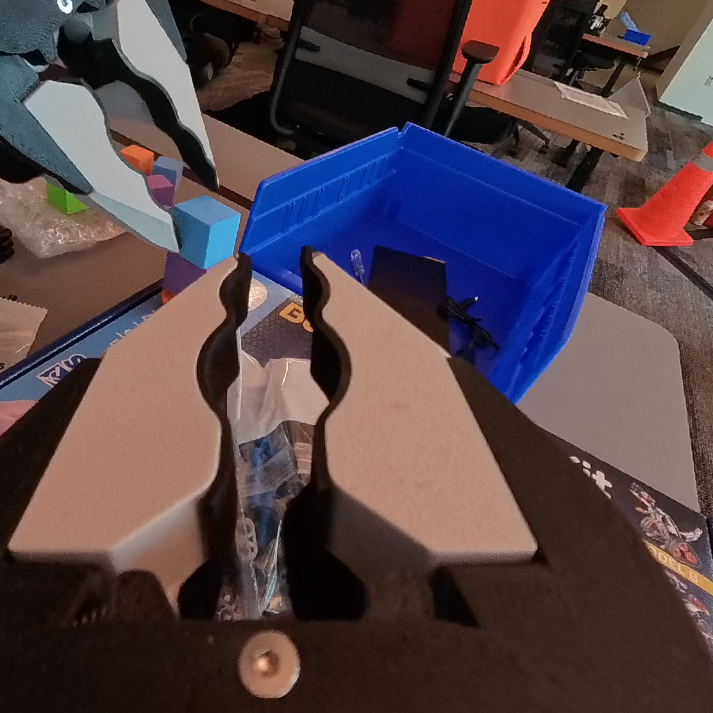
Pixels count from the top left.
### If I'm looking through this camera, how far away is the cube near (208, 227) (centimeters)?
Approximately 23.6 centimeters.

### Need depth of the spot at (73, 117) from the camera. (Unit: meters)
Approximately 0.169 meters.

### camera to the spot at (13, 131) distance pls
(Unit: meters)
Approximately 0.151 meters.

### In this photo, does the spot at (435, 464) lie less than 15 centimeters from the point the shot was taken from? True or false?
True.

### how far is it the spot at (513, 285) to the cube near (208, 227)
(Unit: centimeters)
Approximately 39.8 centimeters.

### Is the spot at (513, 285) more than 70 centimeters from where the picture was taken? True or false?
False.

